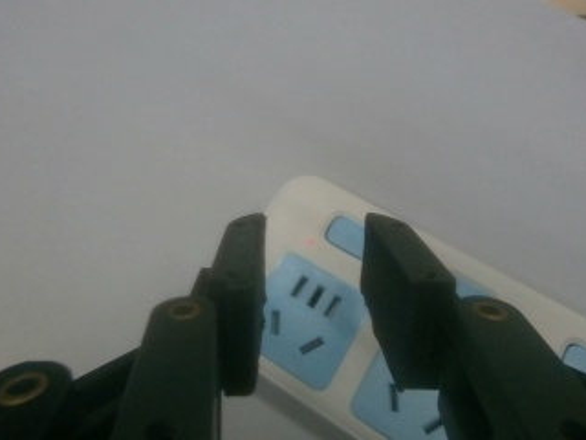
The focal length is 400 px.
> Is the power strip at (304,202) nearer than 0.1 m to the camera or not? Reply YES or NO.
NO
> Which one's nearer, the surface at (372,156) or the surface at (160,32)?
surface at (372,156)
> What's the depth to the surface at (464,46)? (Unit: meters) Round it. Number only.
0.22
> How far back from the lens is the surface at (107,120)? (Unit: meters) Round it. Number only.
0.20
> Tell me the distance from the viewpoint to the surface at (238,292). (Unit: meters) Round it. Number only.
0.07
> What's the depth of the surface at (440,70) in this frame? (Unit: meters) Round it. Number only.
0.21
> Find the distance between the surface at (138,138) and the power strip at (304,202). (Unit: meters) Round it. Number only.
0.10
